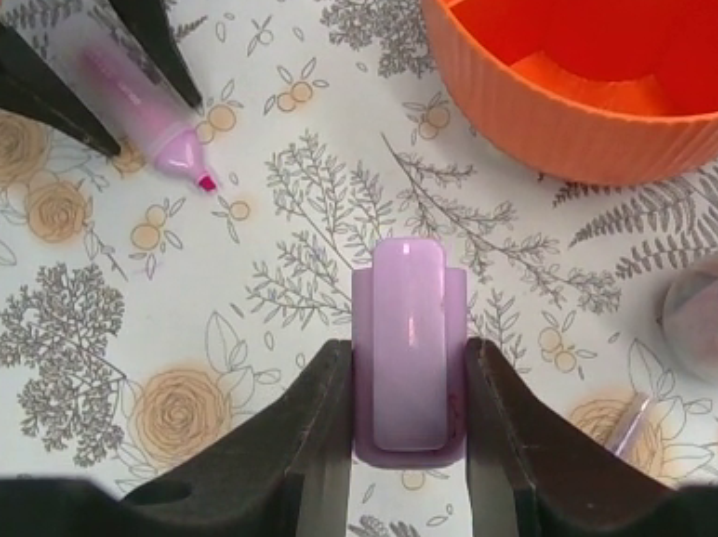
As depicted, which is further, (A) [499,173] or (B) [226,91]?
(B) [226,91]

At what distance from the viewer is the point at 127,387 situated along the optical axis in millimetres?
310

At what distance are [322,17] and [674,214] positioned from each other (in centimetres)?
17.5

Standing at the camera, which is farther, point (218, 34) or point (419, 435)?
point (218, 34)

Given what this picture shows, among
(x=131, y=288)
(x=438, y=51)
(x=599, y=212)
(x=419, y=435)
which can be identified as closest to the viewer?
(x=419, y=435)

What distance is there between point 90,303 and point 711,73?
25.8 cm

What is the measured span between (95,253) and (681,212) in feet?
0.811

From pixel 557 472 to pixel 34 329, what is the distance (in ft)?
0.945

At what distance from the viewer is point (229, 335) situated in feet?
1.010

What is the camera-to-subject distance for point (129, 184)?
32.6cm

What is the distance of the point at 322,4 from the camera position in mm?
328

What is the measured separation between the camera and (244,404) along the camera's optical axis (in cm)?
30.2

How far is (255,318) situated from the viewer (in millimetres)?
308

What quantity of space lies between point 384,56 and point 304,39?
37mm

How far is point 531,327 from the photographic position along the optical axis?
29.1 cm

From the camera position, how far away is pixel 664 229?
11.40 inches

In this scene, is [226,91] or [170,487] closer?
[170,487]

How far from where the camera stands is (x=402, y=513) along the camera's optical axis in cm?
28.6

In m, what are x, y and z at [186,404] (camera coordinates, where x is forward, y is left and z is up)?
(0.306, 0.070, -0.056)

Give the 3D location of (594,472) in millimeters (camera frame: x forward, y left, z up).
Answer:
(79, -26, -23)

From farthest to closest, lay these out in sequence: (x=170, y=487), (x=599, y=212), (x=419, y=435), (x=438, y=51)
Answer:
(x=599, y=212) → (x=438, y=51) → (x=419, y=435) → (x=170, y=487)

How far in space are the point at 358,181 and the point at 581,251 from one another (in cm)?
9.8

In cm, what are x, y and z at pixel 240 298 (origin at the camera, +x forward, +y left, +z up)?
(31.0, 4.9, -1.2)
